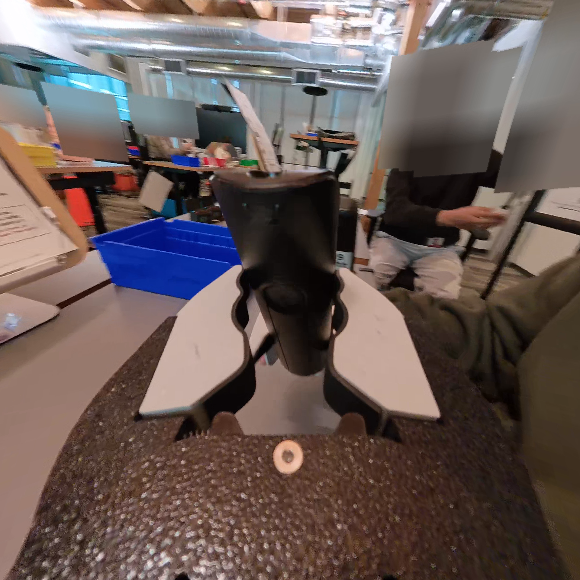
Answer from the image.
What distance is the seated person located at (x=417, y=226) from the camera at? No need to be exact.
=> Around 44 in.
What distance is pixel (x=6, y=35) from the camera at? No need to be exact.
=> Around 174 in.
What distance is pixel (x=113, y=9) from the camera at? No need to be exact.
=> Around 183 in.
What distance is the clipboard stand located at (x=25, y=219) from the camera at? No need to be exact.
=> Around 14 in.
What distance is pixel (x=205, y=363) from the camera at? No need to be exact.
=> Around 3 in.
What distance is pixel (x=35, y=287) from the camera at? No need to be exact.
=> Around 19 in.
